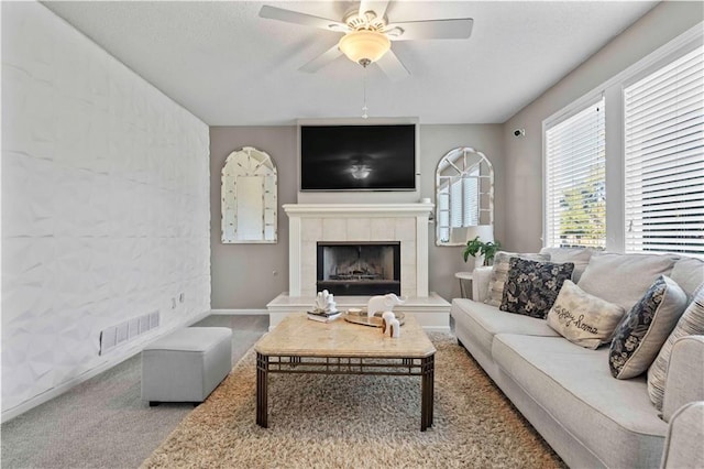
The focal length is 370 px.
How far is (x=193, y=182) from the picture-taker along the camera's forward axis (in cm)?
455

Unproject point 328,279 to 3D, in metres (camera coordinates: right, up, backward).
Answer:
(-0.30, -0.57, -4.77)

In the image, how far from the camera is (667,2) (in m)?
2.29

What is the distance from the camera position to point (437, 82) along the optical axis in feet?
11.7

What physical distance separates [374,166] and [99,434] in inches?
147

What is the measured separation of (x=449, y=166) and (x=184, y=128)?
3.35m

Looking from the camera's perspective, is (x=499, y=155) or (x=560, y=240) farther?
(x=499, y=155)

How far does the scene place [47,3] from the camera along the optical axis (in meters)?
2.37

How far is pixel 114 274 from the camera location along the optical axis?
3064 mm

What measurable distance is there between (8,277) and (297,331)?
5.56 feet

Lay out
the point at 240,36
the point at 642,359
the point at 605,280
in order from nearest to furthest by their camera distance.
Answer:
the point at 642,359 → the point at 605,280 → the point at 240,36

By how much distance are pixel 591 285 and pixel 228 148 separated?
4419mm

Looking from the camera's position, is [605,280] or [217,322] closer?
[605,280]

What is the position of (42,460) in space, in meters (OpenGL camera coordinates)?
(-1.48, -1.08, -1.78)

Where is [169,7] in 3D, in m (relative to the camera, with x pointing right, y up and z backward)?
(-1.17, 1.46, -2.38)

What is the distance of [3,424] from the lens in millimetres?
2102

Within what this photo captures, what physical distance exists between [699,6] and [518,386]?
2.38 m

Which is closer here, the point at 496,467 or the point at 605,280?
the point at 496,467

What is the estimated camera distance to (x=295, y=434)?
199 centimetres

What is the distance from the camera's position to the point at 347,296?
465cm

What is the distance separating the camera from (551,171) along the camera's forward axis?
3799 millimetres

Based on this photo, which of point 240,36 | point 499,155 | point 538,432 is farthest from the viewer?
point 499,155

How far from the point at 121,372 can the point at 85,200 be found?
134 cm
